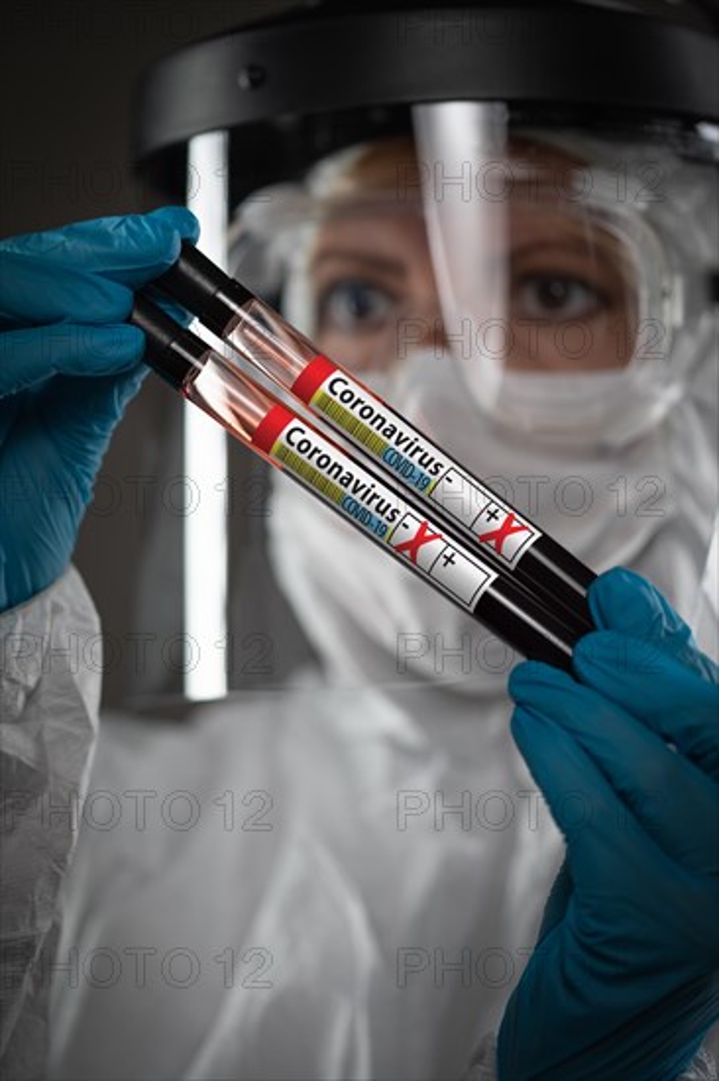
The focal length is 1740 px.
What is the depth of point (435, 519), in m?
0.441
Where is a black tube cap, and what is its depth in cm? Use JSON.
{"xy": [203, 289], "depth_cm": 45.1}
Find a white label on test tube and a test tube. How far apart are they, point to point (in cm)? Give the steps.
White label on test tube: at (372, 506), depth ~ 43.4 cm
Test tube: at (350, 490), depth ~ 43.5 cm
Offset in the image plane ~ 0.7 cm
Depth offset = 43.5 - 43.4 = 0.1 cm
Straight-line distance = sqrt(offset in the image plane**2 + depth offset**2) = sqrt(0.7**2 + 0.1**2) = 0.7 cm
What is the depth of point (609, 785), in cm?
43.6
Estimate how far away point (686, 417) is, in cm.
63.9
